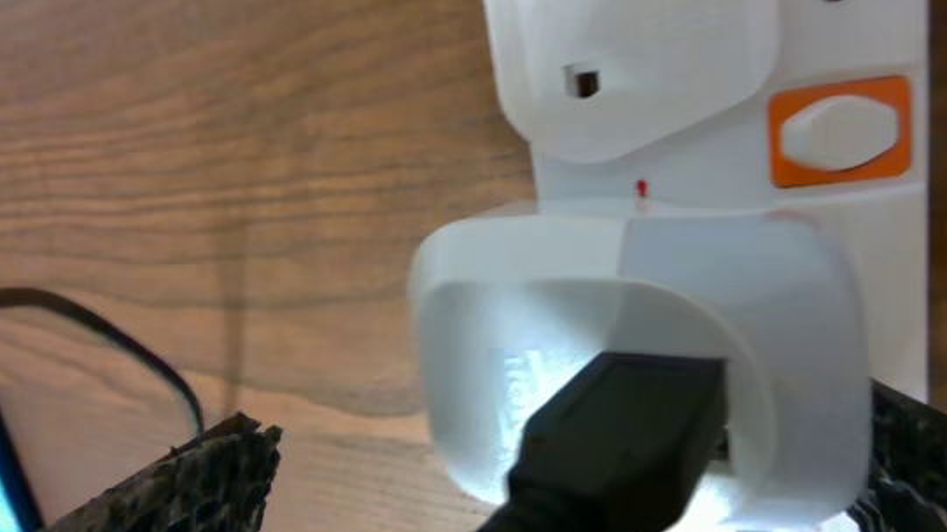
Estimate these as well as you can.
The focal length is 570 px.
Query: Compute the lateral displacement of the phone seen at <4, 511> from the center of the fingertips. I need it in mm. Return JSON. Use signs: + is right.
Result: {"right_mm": -277}
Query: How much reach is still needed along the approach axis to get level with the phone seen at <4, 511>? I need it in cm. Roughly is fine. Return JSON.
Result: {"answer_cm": 14}
